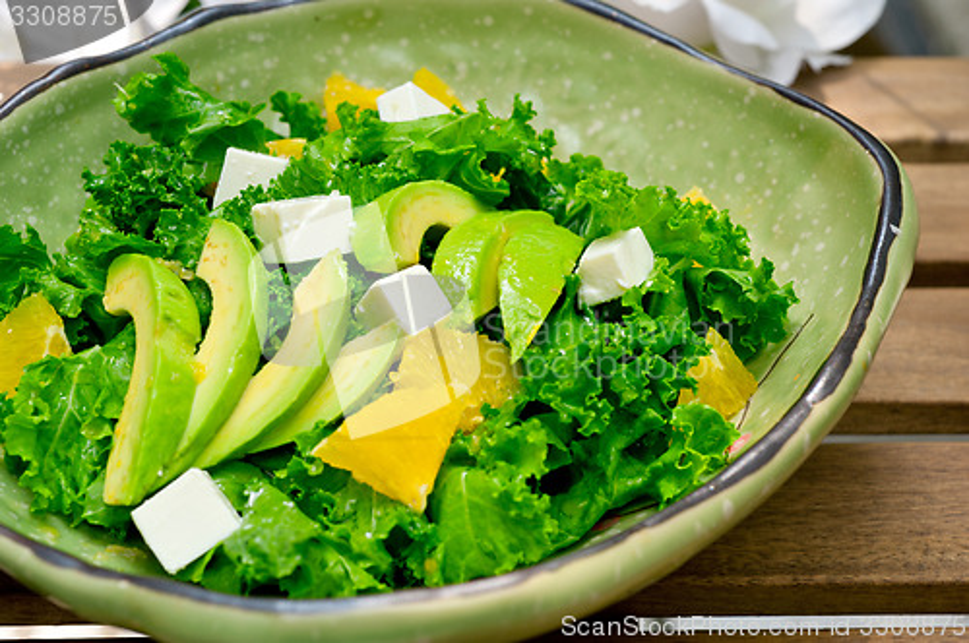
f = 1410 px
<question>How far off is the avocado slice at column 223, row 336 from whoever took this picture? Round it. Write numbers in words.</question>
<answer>forty-two centimetres</answer>
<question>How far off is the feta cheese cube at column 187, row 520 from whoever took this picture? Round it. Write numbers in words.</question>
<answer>thirty-eight centimetres</answer>
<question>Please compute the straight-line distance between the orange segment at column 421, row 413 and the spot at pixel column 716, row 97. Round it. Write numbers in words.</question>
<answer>twenty centimetres</answer>
